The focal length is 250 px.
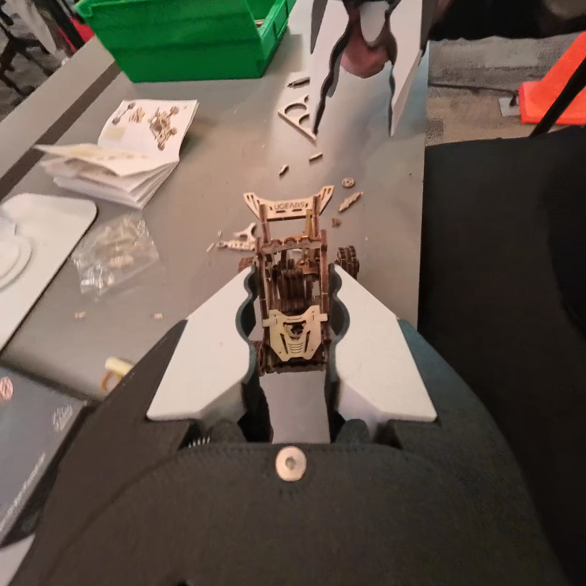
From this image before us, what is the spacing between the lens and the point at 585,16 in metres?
0.214

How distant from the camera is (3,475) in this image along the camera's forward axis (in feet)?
0.575

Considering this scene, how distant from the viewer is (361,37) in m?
0.253

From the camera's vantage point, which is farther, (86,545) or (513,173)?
(513,173)

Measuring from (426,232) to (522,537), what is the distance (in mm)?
242

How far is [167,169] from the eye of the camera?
328 millimetres

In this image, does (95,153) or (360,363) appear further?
(95,153)

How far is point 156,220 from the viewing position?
30.0 cm

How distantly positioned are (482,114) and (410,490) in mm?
1825

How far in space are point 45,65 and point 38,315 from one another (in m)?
3.621

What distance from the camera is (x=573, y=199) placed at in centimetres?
21.9

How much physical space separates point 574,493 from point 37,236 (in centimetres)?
55.2

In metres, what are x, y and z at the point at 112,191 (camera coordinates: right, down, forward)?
(-0.228, -0.128, 0.310)

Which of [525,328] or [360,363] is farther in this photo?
[525,328]

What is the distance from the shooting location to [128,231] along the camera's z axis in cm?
28.3

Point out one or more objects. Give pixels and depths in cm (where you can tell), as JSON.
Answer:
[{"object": "cut-out wooden sheet", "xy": [298, 117], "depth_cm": 34.1}, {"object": "grey table", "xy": [196, 222], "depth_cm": 28.9}, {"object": "orange cone", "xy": [558, 92]}, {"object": "wooden model car", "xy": [293, 285], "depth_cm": 14.7}, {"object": "black chair", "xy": [507, 285], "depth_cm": 20.6}, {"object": "green bin", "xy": [190, 34], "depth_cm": 36.9}]

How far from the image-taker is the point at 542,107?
1.174m

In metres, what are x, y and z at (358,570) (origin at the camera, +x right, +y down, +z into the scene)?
(0.010, 0.042, 0.037)
